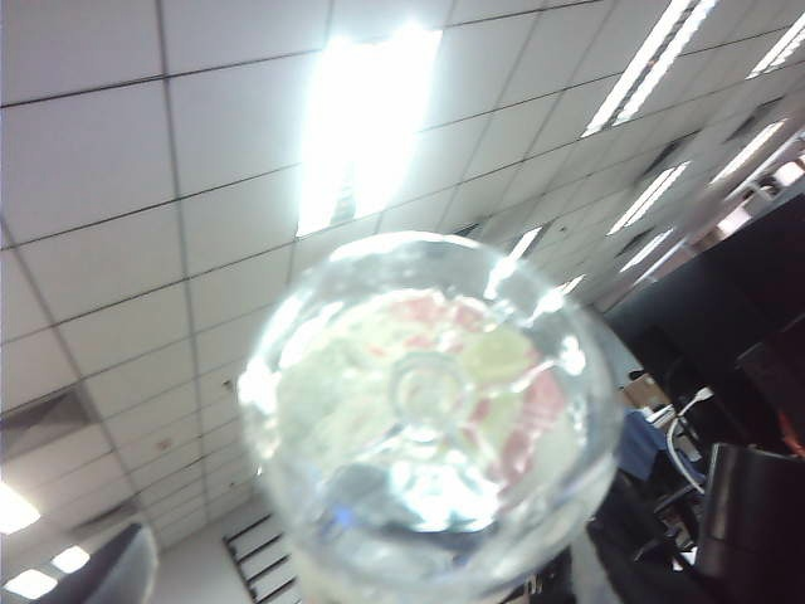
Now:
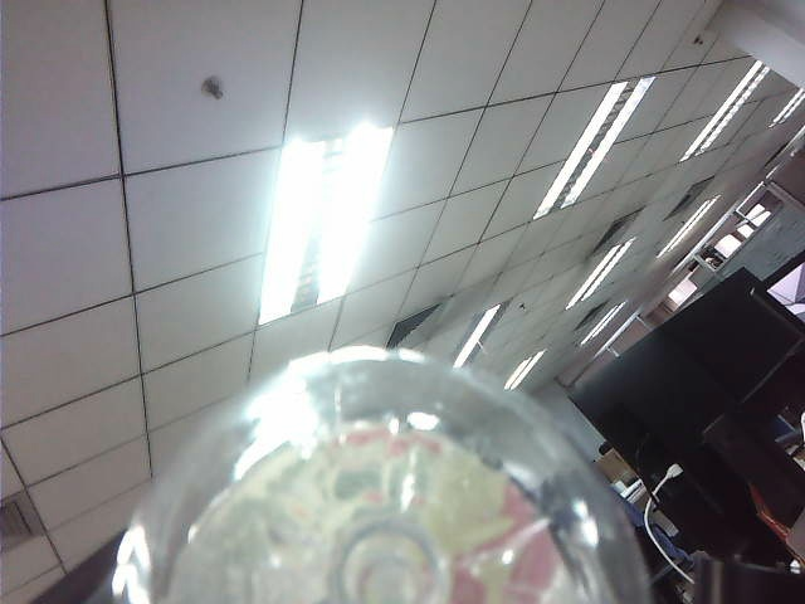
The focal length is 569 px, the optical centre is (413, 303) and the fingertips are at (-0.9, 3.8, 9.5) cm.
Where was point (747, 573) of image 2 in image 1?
[760, 459]
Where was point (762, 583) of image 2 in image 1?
[773, 469]
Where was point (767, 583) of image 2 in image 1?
[778, 469]
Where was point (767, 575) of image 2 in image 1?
[779, 462]
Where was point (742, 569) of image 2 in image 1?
[756, 455]
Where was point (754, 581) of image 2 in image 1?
[764, 468]
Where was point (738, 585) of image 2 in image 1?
[750, 469]
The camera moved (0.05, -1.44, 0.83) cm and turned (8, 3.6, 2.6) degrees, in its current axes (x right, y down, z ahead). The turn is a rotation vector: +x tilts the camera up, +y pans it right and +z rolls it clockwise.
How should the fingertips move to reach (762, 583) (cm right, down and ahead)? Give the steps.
Match in image 1: (773, 469)
Lens distortion: small
Corrected for the turn = (773, 469) rotated by (-8, -3.6, -2.6) degrees = (750, 535)
Shift in y = 535 - 583 = -48 px
Pixels from centre = 535 - 303 = 232 px
Depth = (focal length * move down - pixels from centre * move ahead) / shift = (569 * (-1.44) - 232 * 0.83) / (-48) = (-819.36 - 192.56) / (-48) = -1011.92 / (-48) = 21.1 cm
Right of the camera = (x - centre x) * depth / focal length = (762 - 413) * 21.1 / 569 = 12.9 cm
Down from the camera = (y - centre y) * depth / focal length = (583 - 303) * 21.1 / 569 = 10.4 cm
Offset = (right, down, depth) - fingertips = (12.9, 10.4, 21.1) - (-0.9, 3.8, 9.5) = (13.8, 6.6, 11.6) cm
Is that point where the fingertips would close? no
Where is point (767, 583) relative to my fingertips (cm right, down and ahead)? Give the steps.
Match in image 1: (778, 469)
Lens distortion: small
Corrected for the turn = (778, 469) rotated by (-8, -3.6, -2.6) degrees = (755, 534)
Shift in y = 534 - 583 = -49 px
Pixels from centre = 534 - 303 = 231 px
Depth = (focal length * move down - pixels from centre * move ahead) / shift = (569 * (-1.44) - 231 * 0.83) / (-49) = (-819.36 - 191.73) / (-49) = -1011.09 / (-49) = 20.6 cm
Right of the camera = (x - centre x) * depth / focal length = (767 - 413) * 20.6 / 569 = 12.8 cm
Down from the camera = (y - centre y) * depth / focal length = (583 - 303) * 20.6 / 569 = 10.1 cm
Offset = (right, down, depth) - fingertips = (12.8, 10.1, 20.6) - (-0.9, 3.8, 9.5) = (13.7, 6.3, 11.1) cm
Is that point where the fingertips would close? no
